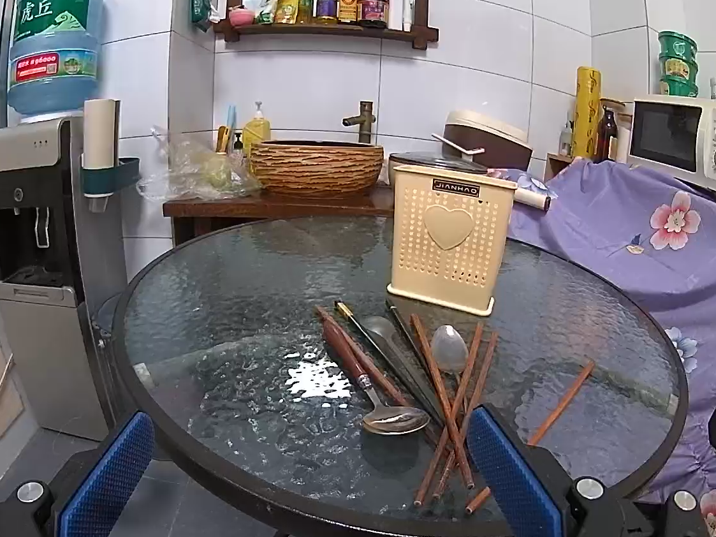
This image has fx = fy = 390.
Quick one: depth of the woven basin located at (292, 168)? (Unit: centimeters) 96.2
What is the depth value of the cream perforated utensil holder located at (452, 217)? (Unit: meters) 0.409
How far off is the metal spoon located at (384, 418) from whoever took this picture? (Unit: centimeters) 25.6
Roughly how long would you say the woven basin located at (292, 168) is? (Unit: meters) 0.357
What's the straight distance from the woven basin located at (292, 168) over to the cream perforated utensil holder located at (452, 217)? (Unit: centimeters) 63.6
